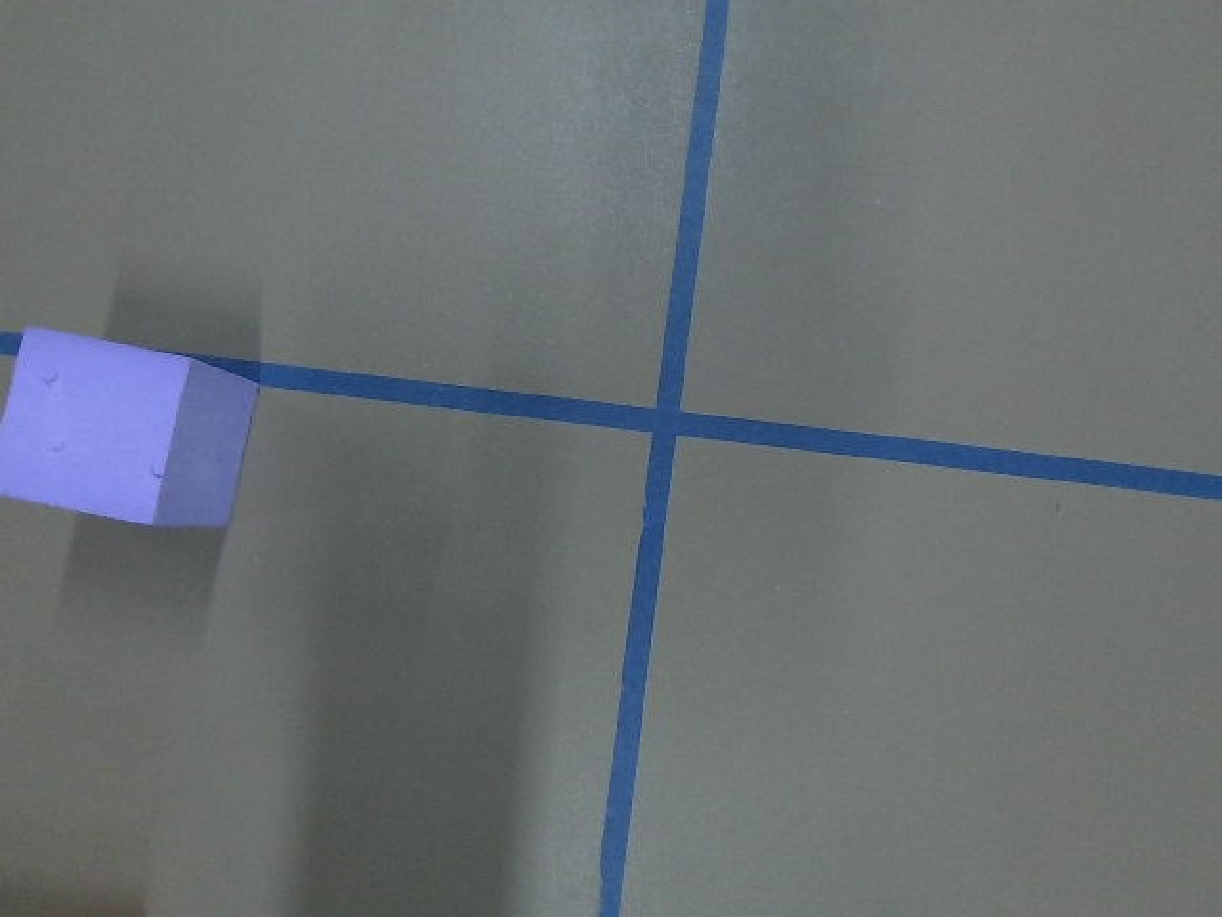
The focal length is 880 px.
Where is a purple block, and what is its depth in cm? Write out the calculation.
Position in the image: (125, 432)
Opposite edges: (105, 516), (141, 348)
Size in pixels = √((141 - 105)² + (516 - 348)²) = 172 px
True size ≈ 6.0 cm
Distance = focal length × true size / size in pixels = 880 × 6.0 / 172 = 30.7 cm
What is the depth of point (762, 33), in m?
0.382
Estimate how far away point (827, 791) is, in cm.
35.3
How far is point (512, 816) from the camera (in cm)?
35.2
